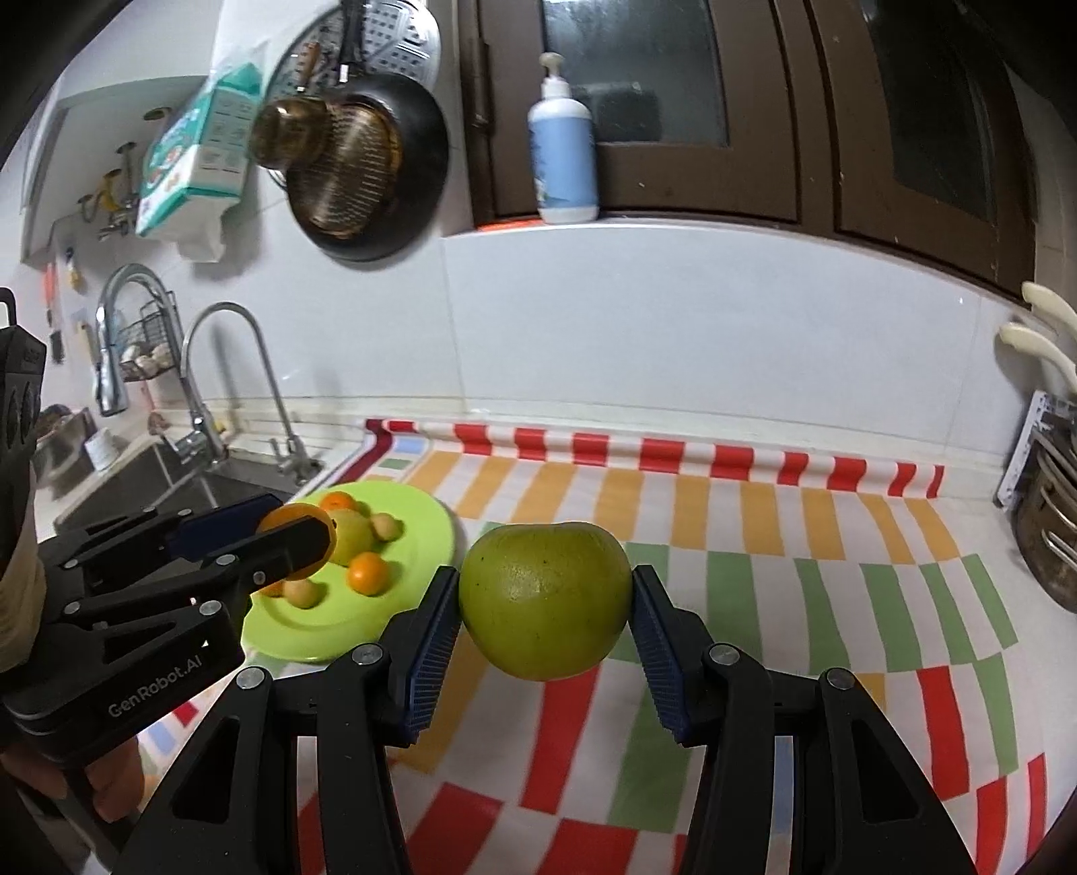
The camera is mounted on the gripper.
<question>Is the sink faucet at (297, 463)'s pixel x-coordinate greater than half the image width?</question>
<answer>no</answer>
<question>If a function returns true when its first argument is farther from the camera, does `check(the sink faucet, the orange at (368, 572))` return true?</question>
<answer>yes</answer>
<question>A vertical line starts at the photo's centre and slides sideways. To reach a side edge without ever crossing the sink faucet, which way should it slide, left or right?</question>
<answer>right</answer>
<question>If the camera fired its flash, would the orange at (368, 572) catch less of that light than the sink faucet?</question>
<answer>no</answer>
